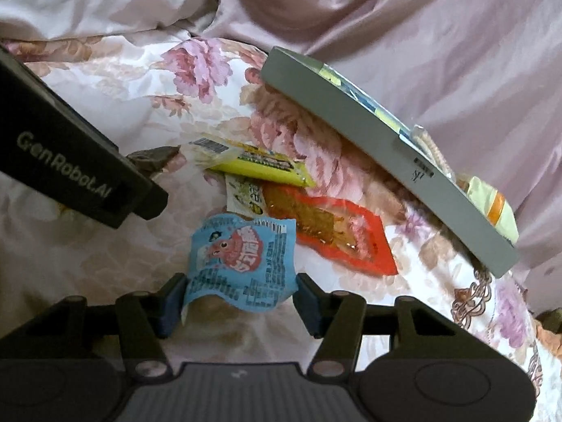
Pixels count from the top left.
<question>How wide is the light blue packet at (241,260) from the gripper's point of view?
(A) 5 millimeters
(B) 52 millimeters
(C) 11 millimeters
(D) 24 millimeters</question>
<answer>(B)</answer>
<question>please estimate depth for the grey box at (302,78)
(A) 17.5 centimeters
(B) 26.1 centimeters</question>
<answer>(B)</answer>
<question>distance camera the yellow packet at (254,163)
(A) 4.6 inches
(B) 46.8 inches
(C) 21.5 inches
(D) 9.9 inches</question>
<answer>(D)</answer>
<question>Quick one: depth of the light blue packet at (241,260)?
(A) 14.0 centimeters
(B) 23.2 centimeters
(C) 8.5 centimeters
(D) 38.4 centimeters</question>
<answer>(A)</answer>
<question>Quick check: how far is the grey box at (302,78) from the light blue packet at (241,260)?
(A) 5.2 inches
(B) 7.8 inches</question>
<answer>(B)</answer>
